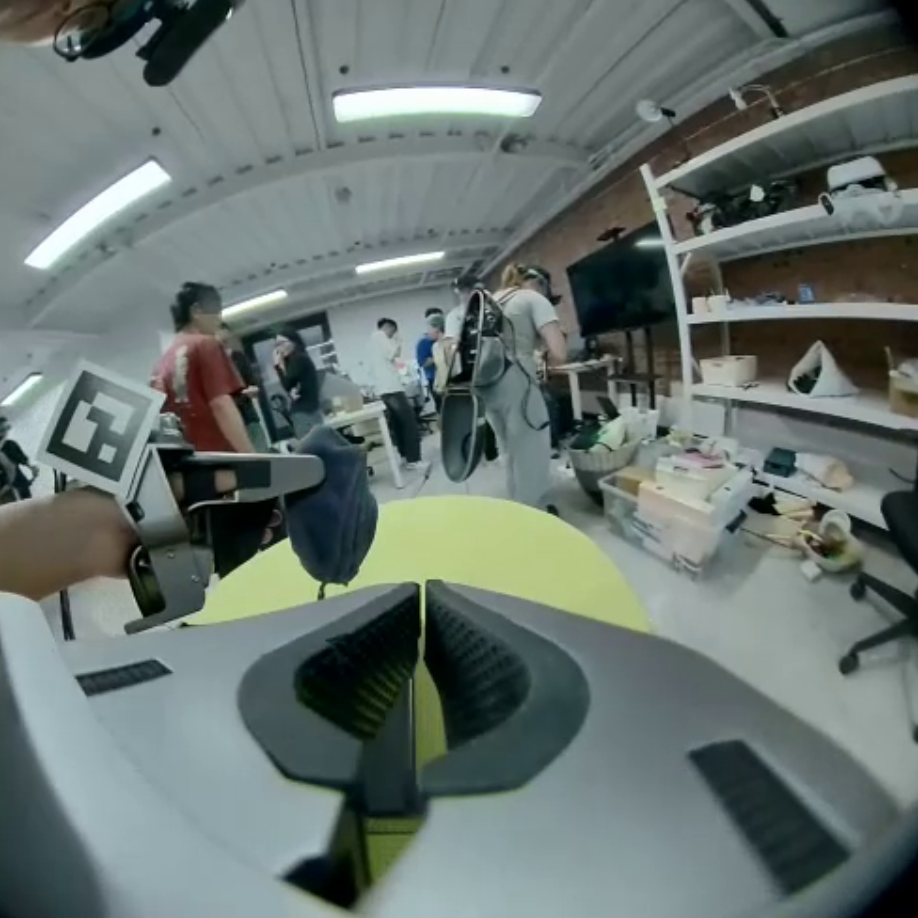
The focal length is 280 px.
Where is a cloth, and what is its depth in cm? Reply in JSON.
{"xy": [326, 510], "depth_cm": 23.2}
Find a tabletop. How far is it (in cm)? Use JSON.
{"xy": [527, 538], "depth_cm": 38.7}
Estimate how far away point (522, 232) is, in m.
3.58
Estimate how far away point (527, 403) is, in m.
1.30
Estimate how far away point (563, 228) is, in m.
2.89
